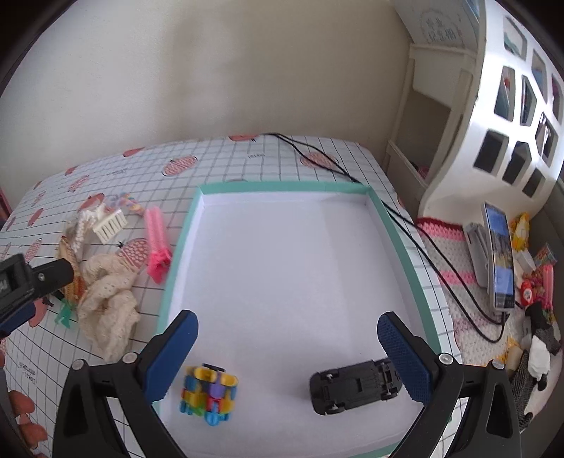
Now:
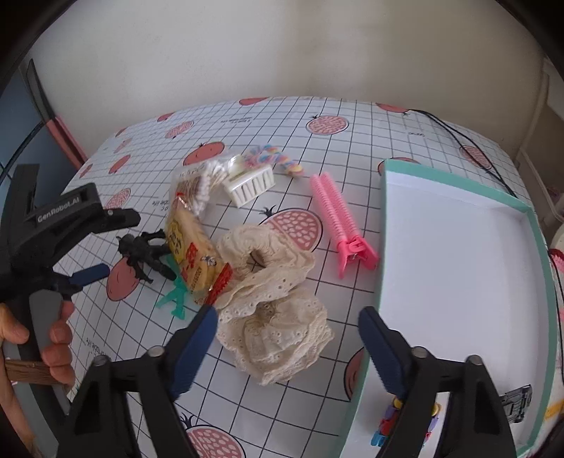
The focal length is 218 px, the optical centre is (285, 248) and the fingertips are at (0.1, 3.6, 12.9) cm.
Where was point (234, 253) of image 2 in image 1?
[89, 273]
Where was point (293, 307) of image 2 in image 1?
[114, 301]
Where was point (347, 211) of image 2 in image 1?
[161, 232]
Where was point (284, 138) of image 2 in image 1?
[143, 184]
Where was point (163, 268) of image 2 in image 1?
[57, 293]
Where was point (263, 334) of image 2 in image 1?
[100, 321]
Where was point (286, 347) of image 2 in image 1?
[108, 327]
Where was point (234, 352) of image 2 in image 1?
[92, 340]
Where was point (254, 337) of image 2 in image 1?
[98, 326]
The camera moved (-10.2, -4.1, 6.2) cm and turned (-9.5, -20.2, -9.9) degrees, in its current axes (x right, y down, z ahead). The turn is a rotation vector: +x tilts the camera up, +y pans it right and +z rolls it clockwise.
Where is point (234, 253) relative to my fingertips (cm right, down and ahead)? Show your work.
In image 1: (89, 273)
Lens distortion: too large to triangulate
Depth ~ 16.1 cm
Right of the camera = (x - centre x) * depth / focal length = (234 - 285) * 16.1 / 218 = -3.8 cm
Down from the camera = (y - centre y) * depth / focal length = (253 - 248) * 16.1 / 218 = 0.4 cm
From the fingertips = (right, down, depth) - fingertips = (-3.8, 0.4, 16.1) - (0.1, 3.6, 12.9) = (-3.9, -3.2, 3.2) cm
Between the fingers? no
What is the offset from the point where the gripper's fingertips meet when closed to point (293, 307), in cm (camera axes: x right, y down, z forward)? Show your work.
In image 1: (114, 301)
Lens distortion: too large to triangulate
Depth ~ 13.4 cm
Right of the camera = (x - centre x) * depth / focal length = (293 - 285) * 13.4 / 218 = 0.5 cm
Down from the camera = (y - centre y) * depth / focal length = (307 - 248) * 13.4 / 218 = 3.6 cm
From the fingertips = (right, down, depth) - fingertips = (0.5, 3.6, 13.4) - (0.1, 3.6, 12.9) = (0.4, 0.0, 0.5) cm
Between the fingers? yes
